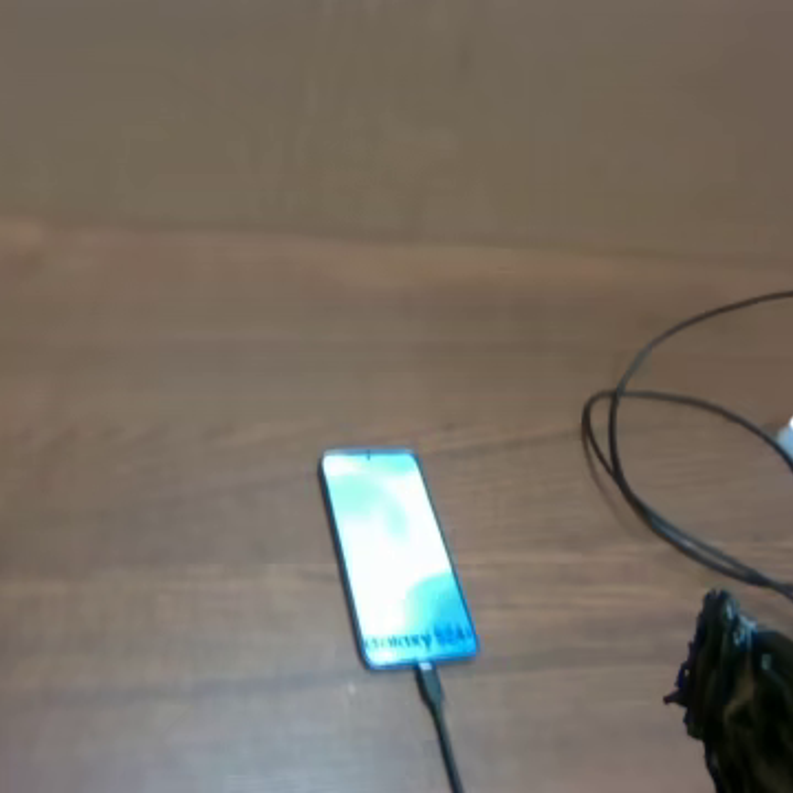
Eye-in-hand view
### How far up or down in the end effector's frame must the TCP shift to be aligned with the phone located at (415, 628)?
Down by 25.1 cm

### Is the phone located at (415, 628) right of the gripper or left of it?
right

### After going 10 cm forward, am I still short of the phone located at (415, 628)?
Yes

